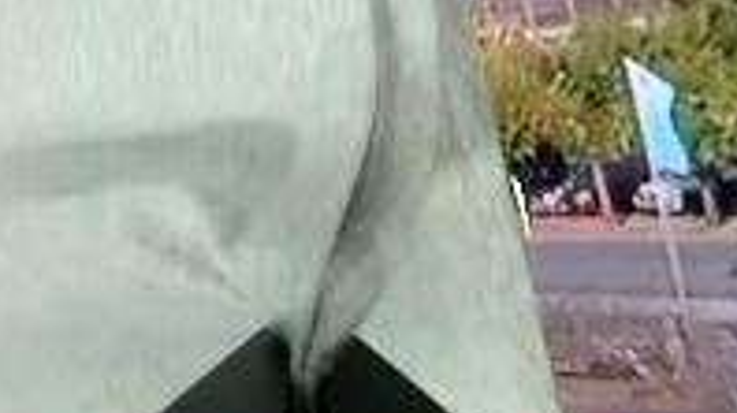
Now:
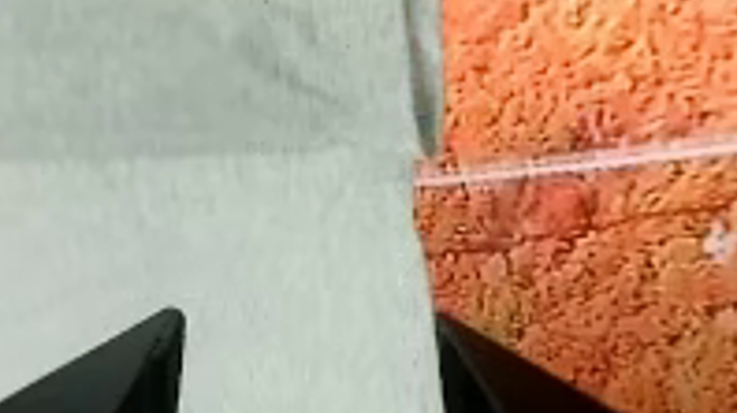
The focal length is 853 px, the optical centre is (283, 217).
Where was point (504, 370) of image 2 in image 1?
on the gripper
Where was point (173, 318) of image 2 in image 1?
on the gripper
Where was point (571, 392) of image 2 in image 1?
on the gripper
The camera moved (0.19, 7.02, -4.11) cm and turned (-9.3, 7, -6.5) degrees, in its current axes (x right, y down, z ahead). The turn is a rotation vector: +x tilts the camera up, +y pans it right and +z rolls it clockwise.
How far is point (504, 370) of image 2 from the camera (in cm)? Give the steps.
Same point in image 1: it moves with the camera, so can't triangulate
Depth by eye ≈ 15.8 cm
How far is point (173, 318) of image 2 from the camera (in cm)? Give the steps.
Same point in image 1: it moves with the camera, so can't triangulate
Depth by eye ≈ 18.8 cm
